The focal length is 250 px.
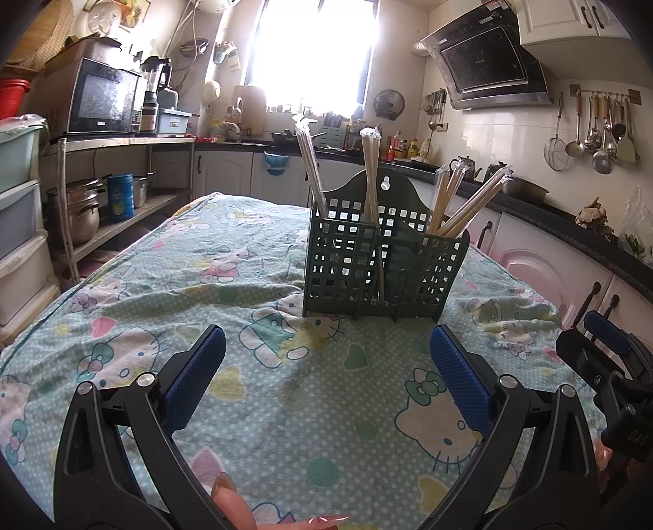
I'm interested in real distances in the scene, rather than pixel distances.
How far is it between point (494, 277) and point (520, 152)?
1020 millimetres

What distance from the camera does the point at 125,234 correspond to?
3.307ft

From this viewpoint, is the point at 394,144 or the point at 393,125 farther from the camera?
the point at 393,125

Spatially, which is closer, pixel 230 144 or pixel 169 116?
pixel 169 116

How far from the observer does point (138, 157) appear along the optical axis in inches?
49.19

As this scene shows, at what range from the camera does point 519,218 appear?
1.677ft

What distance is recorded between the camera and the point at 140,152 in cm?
125.8

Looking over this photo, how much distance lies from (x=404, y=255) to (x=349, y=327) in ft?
0.309

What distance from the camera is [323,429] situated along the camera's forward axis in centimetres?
14.5

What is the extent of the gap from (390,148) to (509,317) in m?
1.834

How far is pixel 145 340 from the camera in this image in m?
0.179

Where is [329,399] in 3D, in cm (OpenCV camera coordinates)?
(0.2, 10.6, 17.1)

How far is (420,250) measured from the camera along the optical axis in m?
0.251

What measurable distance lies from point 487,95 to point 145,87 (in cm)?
181.7

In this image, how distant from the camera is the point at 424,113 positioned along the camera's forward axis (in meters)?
1.896

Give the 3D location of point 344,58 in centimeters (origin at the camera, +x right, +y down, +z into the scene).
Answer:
(17.2, -191.4, 182.6)

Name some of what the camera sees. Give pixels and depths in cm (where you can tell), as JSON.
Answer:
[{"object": "microwave", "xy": [102, 98]}, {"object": "dark green plastic utensil caddy", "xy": [384, 261], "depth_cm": 26.3}, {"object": "patterned tablecloth", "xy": [204, 285], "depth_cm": 25.9}]

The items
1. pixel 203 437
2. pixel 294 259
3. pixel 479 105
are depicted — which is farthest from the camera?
pixel 479 105
